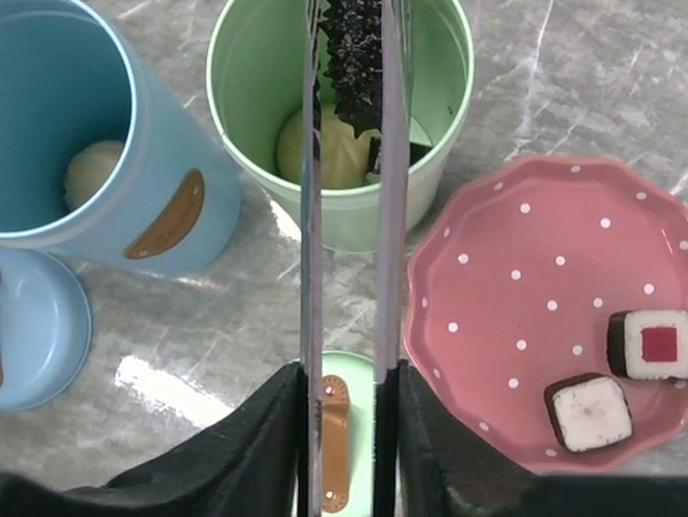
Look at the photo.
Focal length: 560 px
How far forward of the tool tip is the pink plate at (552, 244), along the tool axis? 0.177 m.
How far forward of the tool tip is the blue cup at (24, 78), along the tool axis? 0.175 m.
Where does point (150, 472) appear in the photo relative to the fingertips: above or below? In the photo, point (150, 472) is below the fingertips.
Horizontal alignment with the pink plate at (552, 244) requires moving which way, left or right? Pretty sure it's right.
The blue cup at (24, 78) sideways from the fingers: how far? Should be 0.164 m left.
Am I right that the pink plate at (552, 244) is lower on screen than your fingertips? No.
